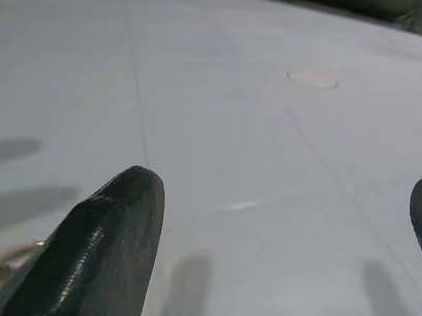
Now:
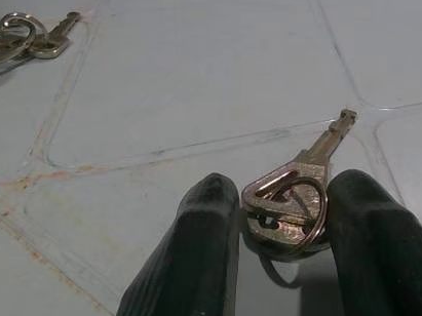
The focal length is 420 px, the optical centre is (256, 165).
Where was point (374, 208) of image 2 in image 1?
on the gripper
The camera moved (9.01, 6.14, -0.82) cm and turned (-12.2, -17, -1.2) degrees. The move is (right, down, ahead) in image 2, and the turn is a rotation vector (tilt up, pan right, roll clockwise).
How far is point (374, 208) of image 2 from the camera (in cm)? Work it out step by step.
Match in image 1: it moves with the camera, so can't triangulate
Estimated depth ≈ 7.9 cm
